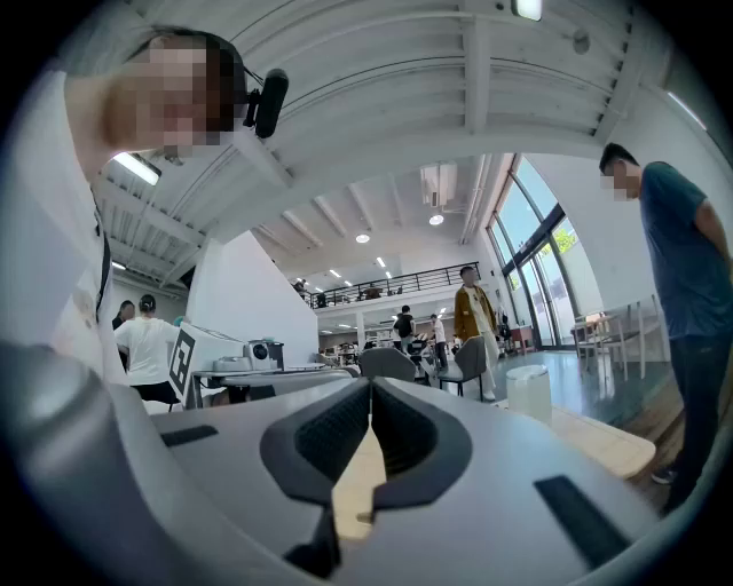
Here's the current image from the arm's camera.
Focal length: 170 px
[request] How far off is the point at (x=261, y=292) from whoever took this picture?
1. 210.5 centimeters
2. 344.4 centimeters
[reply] 2.
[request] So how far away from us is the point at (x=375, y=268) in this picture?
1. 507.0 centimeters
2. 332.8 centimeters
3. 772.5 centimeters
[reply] 3.
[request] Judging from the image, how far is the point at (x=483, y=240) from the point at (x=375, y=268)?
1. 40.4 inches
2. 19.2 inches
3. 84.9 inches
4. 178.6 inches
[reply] 4.
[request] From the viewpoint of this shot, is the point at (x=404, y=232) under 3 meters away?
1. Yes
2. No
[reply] 2.
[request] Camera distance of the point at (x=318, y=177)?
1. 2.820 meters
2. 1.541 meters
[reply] 2.
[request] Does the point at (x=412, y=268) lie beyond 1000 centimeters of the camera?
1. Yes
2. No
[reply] 2.
